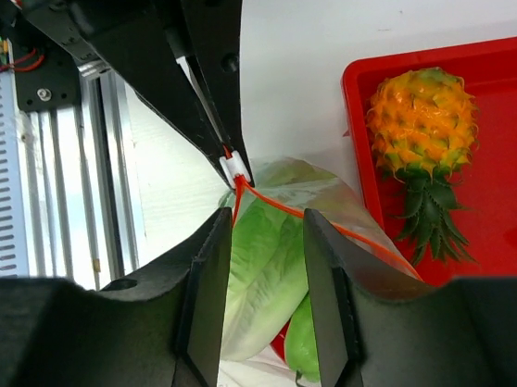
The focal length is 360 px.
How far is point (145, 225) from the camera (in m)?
0.403
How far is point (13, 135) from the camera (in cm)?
41.5
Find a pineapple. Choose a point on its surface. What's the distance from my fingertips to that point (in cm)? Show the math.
Where the fingertips would meet: at (266, 216), depth ~ 14.9 cm
Pineapple: at (422, 125), depth ~ 31.6 cm
Forward = object depth - fingertip depth = 31.6 - 14.9 = 16.7 cm
Right of the fingertips ~ 13.4 cm
Down from the fingertips ~ -5.7 cm
Straight-line distance = sqrt(forward**2 + right**2 + down**2) = sqrt(16.7**2 + 13.4**2 + (-5.7)**2) = 22.2 cm
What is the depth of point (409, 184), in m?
0.344
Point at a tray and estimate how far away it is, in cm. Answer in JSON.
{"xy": [510, 190], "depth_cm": 40.3}
